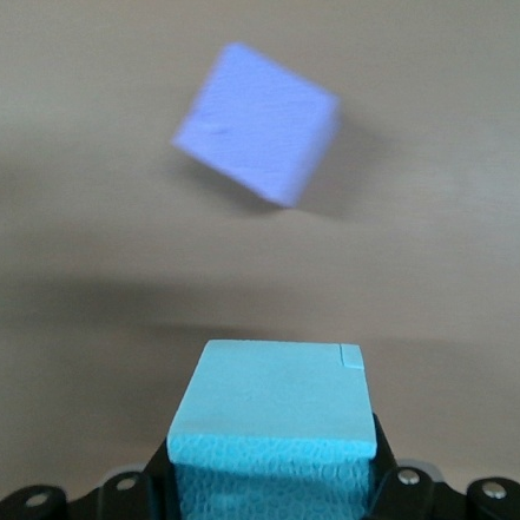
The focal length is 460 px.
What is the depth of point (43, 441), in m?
0.302
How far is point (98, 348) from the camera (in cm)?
29.7
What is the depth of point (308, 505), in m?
0.118
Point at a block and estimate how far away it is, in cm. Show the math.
Pixel: (261, 123)
Opposite edges: (231, 177), (290, 71)
Apparent size = √((290 − 231)² + (177 − 71)²) = 121 px
Physical size ≈ 5.8 cm
Distance from the camera = focal length × physical size ÷ apparent size = 460 × 5.8 ÷ 121 = 22.0 cm
